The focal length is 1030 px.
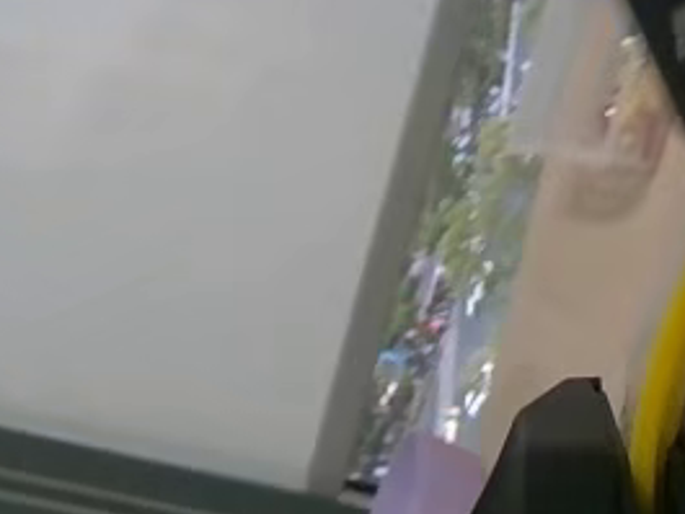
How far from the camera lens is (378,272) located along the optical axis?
75.1cm

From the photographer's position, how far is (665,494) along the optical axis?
0.235 feet

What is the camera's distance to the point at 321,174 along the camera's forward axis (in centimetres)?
74.6

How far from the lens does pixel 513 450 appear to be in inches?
2.93

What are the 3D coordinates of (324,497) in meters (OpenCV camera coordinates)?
(-0.011, 0.170, 0.719)

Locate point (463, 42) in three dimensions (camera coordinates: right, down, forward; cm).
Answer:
(9.1, -15.6, 75.5)

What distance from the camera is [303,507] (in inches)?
28.29

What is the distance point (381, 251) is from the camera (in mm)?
750

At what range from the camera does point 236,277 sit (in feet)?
2.45

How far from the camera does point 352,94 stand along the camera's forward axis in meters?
0.75

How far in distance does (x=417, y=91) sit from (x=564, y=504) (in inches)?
27.47

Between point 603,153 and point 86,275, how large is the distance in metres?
0.45

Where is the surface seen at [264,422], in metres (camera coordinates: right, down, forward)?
(-0.053, 0.121, 0.750)

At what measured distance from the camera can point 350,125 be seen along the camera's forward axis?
74.8 centimetres
